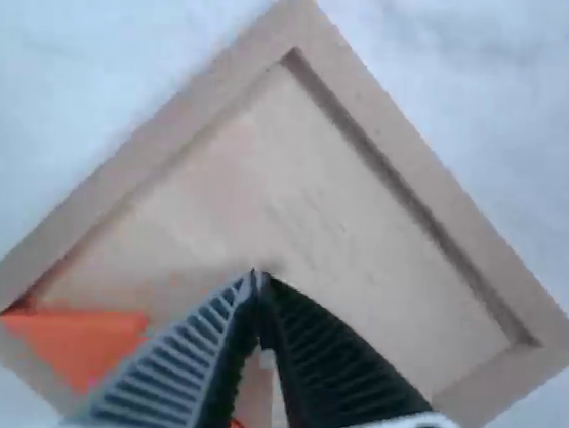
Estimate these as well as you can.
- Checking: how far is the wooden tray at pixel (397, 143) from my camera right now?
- 0.118 m
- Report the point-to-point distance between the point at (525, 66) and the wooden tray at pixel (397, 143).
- 0.037 m
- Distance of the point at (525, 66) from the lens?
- 0.117 m
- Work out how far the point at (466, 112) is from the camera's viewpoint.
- 0.120 m
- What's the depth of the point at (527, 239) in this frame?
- 0.127 m
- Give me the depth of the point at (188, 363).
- 0.093 m
